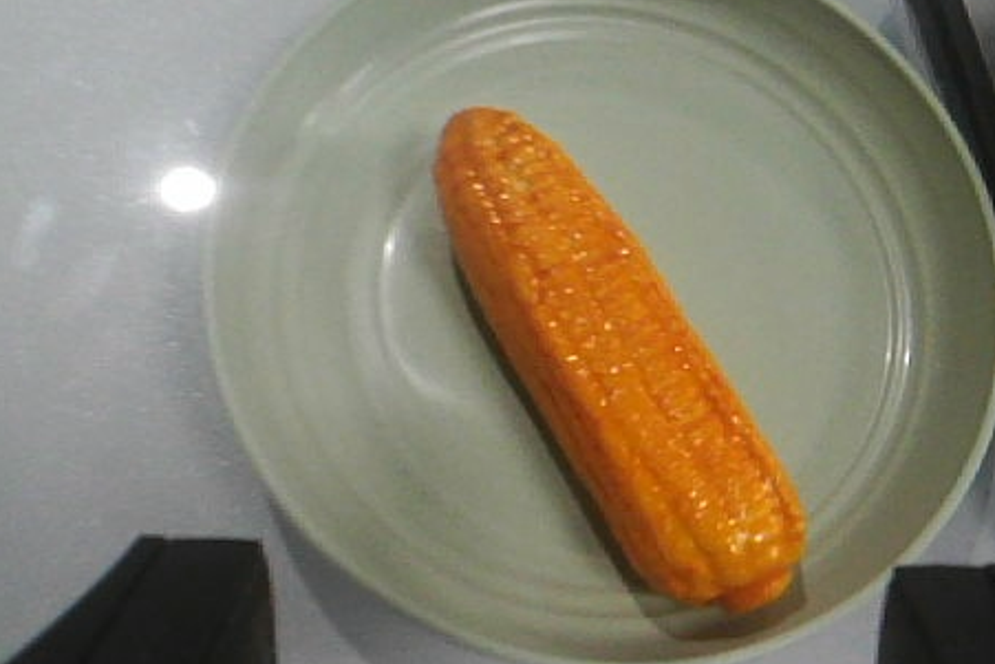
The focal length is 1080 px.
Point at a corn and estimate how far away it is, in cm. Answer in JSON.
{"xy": [691, 490], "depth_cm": 23.5}
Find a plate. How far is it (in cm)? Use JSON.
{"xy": [795, 181], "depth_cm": 30.4}
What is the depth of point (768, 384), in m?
0.284
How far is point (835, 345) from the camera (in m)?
0.290
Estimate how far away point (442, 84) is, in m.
0.295
